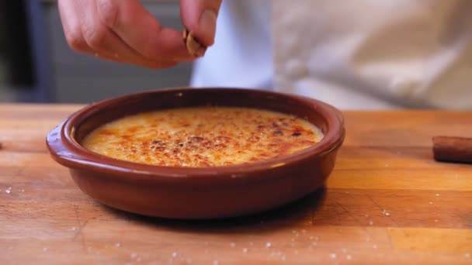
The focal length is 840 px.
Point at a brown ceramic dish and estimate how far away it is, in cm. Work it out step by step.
Pixel: (198, 181)
Opposite edges: (56, 160), (335, 156)
Span in pixels = sqrt((335 - 56)**2 + (160 - 156)**2) = 279 px
Real span ~ 13.6 cm
Depth = focal length * real span / span in pixels = 840 * 13.6 / 279 = 40.9 cm
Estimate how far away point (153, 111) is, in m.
0.526
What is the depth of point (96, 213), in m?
0.423
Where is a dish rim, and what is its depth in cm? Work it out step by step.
Pixel: (163, 173)
Opposite edges: (49, 149), (342, 138)
Span in pixels = sqrt((342 - 49)**2 + (149 - 138)**2) = 293 px
Real span ~ 14.4 cm
Depth = focal length * real span / span in pixels = 840 * 14.4 / 293 = 41.3 cm
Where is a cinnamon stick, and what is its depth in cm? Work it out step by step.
Pixel: (452, 149)
Opposite edges: (432, 146), (471, 151)
Span in pixels = sqrt((471 - 432)**2 + (151 - 146)**2) = 39 px
Real span ~ 2.2 cm
Depth = focal length * real span / span in pixels = 840 * 2.2 / 39 = 47.4 cm
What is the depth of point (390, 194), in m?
0.440
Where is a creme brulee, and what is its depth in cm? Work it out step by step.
Pixel: (203, 137)
Opposite edges: (85, 139), (322, 135)
Span in pixels = sqrt((322 - 85)**2 + (139 - 135)**2) = 237 px
Real span ~ 13.5 cm
Depth = focal length * real span / span in pixels = 840 * 13.5 / 237 = 47.8 cm
